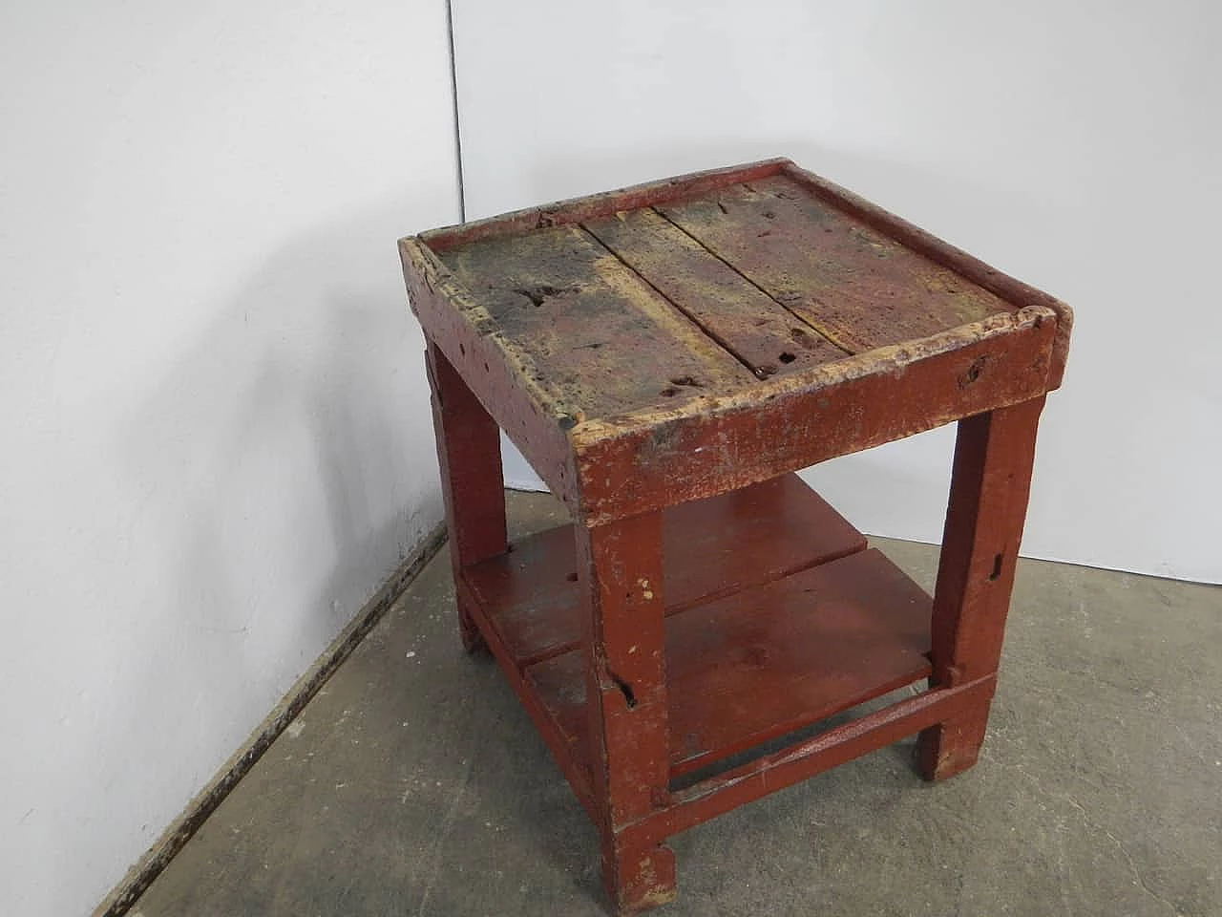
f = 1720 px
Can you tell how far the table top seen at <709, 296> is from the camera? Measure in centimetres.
Approx. 176.3 cm
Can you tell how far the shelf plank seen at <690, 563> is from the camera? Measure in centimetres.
Approx. 207.3 cm
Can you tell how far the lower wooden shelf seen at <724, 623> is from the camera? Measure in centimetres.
Approx. 197.0 cm
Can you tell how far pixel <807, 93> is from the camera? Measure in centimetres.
Approx. 209.2 cm
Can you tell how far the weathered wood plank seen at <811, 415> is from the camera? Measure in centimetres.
Approx. 158.8 cm
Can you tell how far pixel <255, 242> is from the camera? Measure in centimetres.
Approx. 189.6 cm
